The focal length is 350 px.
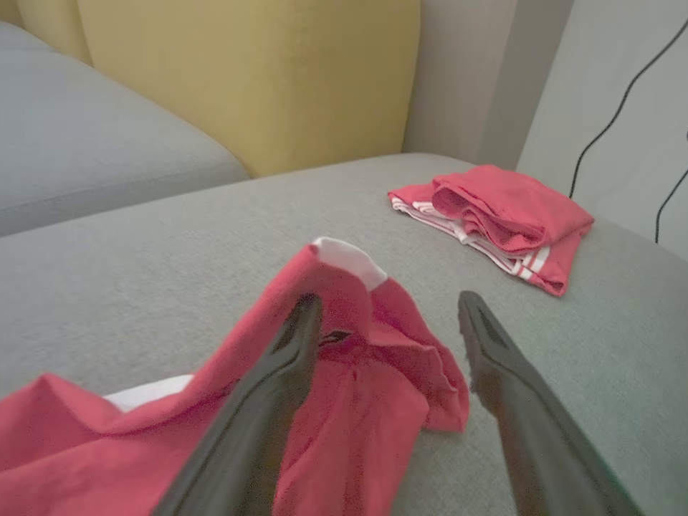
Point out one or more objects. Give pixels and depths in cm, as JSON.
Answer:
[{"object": "garment", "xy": [366, 387], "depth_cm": 15.3}]

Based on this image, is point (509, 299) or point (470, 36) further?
point (470, 36)

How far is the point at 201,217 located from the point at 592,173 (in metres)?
0.796

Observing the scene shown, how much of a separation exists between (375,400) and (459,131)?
0.642 m

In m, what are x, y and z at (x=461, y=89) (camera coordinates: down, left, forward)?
(-0.318, -0.220, 0.644)

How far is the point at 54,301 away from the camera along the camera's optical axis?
237mm

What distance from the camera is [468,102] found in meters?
0.642

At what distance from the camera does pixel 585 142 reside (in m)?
0.709

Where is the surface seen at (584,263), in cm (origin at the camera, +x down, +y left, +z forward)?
(0.5, -25.8, 34.5)

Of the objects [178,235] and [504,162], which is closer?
[178,235]

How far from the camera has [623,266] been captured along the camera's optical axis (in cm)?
35.0

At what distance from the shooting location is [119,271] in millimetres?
267

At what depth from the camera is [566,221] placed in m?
0.342

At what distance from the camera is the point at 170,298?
0.798 feet

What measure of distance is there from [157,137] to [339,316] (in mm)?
615

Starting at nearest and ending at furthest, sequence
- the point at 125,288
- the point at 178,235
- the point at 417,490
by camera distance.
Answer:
the point at 417,490
the point at 125,288
the point at 178,235

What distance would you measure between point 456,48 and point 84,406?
0.719 metres

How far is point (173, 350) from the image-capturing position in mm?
208
